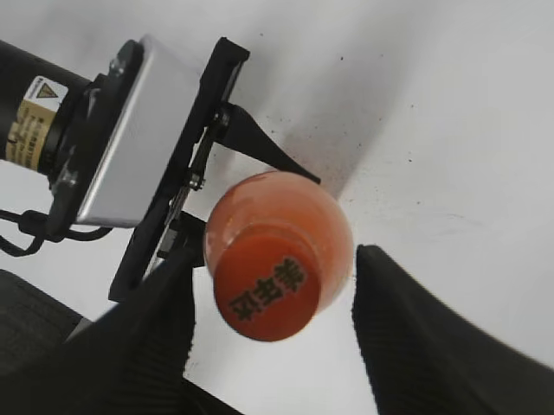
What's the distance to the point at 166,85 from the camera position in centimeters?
15.6
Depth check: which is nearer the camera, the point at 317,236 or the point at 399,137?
point at 317,236
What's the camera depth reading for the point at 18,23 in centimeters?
35.9
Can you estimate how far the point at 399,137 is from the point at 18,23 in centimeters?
32.9
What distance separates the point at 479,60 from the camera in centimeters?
32.9
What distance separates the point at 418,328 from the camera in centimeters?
7.8
